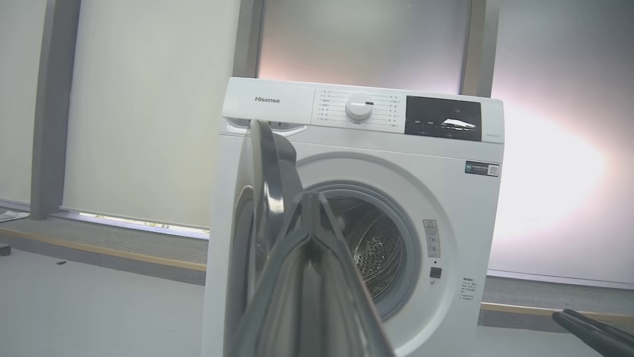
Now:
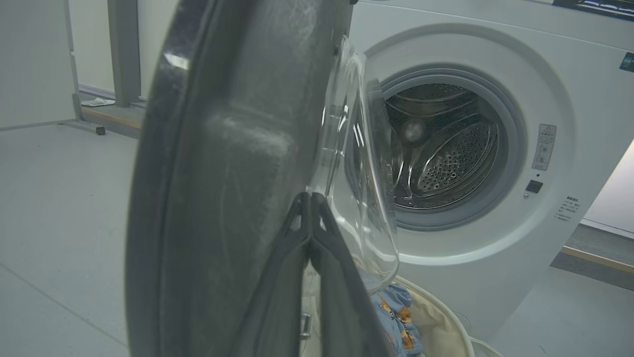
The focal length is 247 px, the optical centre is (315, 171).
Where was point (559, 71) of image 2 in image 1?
[423, 179]
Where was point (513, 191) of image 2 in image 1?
[421, 279]
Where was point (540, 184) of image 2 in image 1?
[439, 270]
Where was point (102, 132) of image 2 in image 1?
[7, 252]
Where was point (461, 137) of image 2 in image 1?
[381, 224]
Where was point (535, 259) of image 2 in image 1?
[457, 341]
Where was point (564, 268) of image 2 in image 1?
[508, 330]
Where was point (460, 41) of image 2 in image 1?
[347, 163]
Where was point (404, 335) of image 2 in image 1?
out of view
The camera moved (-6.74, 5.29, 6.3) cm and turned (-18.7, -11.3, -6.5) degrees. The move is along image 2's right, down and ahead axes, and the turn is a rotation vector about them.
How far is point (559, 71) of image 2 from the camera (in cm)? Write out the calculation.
In image 1: (423, 179)
Lens distortion: too large to triangulate
Depth by eye: about 37.2 cm
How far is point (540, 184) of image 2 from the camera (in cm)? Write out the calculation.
In image 1: (439, 270)
Lens distortion: too large to triangulate
Depth by eye: about 44.6 cm
